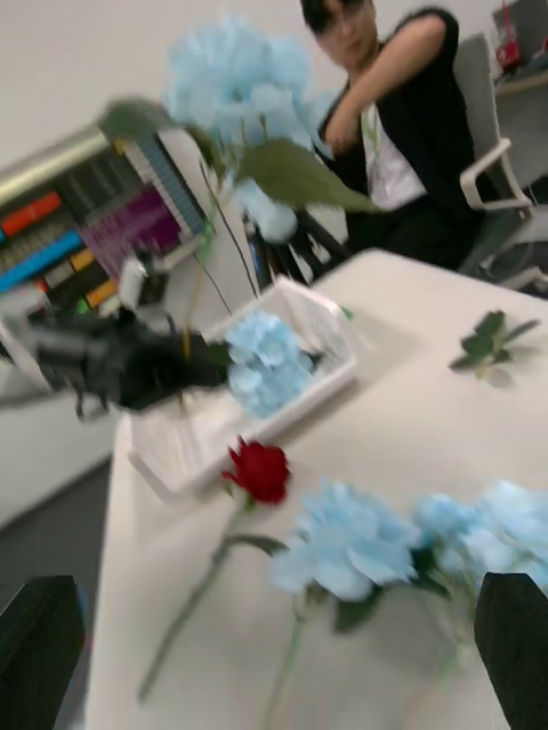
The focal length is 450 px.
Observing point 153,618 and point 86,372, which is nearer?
point 86,372

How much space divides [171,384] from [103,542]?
2.00 metres

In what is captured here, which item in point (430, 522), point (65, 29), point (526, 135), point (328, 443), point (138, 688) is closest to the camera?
point (430, 522)

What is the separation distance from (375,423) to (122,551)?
1.361ft

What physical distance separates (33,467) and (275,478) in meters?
2.45

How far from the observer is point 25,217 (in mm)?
1803

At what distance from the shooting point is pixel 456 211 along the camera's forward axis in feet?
4.39

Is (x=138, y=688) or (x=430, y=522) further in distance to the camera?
(x=138, y=688)

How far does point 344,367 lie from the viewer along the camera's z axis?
2.140ft

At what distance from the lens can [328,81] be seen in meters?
2.05

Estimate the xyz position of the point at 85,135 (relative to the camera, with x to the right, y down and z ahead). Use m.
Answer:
(-0.754, -0.955, 1.831)

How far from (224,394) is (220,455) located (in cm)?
22.4

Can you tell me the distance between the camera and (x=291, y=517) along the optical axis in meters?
0.54

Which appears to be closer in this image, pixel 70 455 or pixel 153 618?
pixel 153 618

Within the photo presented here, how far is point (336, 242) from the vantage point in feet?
3.78

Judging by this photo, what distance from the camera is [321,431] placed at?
632 mm

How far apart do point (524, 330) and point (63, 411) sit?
95.19 inches

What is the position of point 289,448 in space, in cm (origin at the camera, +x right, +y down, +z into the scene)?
(3.0, 11.7, 63.9)

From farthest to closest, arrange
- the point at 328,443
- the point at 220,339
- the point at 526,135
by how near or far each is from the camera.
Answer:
1. the point at 526,135
2. the point at 220,339
3. the point at 328,443

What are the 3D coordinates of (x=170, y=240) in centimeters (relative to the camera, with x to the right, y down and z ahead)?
(-44.3, -57.7, 204.0)

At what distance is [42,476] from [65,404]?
49.9 centimetres

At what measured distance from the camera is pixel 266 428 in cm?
64.3

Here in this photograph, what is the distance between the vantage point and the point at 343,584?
314 millimetres
